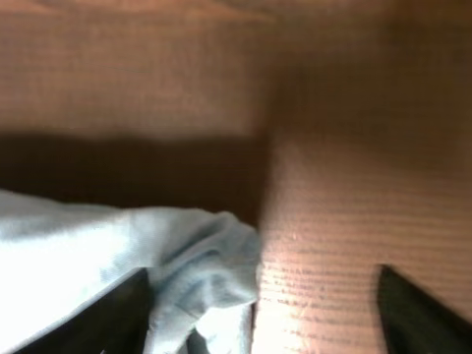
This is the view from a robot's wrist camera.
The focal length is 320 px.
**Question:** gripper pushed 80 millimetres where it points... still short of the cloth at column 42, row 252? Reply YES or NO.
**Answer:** NO.

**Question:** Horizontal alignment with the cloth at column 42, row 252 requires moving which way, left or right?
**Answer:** Left.

